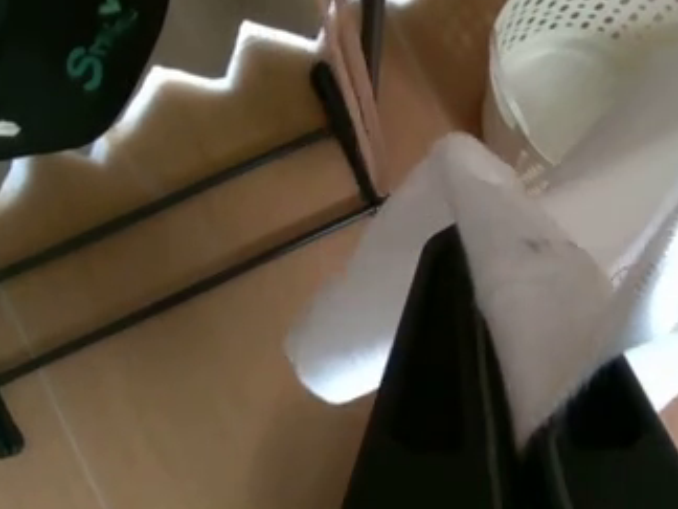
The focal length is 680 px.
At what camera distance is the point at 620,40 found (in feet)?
4.005

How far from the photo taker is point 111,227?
1273 mm

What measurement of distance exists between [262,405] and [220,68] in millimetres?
602

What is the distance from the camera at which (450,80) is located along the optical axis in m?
1.313

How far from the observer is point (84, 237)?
1.271 meters

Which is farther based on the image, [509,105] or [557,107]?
[557,107]

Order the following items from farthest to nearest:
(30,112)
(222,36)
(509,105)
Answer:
1. (222,36)
2. (509,105)
3. (30,112)

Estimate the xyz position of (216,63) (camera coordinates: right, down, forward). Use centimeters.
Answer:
(-20.5, -33.0, 124.1)

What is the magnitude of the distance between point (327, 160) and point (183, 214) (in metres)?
0.276

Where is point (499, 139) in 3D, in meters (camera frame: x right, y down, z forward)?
(0.270, -0.194, 1.134)

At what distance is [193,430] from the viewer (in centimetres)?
124.8

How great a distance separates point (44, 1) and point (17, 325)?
2.737 feet

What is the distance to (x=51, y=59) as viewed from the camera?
597mm

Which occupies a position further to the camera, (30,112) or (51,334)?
(51,334)

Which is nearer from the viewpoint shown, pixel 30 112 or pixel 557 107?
pixel 30 112

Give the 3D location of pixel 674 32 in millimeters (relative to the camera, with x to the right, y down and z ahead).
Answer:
(578, -385, 1122)

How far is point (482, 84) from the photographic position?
131.1cm

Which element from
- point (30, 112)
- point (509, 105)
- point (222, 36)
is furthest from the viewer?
point (222, 36)

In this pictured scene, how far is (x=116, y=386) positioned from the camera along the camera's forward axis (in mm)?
1257

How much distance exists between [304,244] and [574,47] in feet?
2.066

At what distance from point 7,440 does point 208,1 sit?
0.794 metres

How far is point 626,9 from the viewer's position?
1.150 meters

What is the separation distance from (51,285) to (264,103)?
49.3 cm
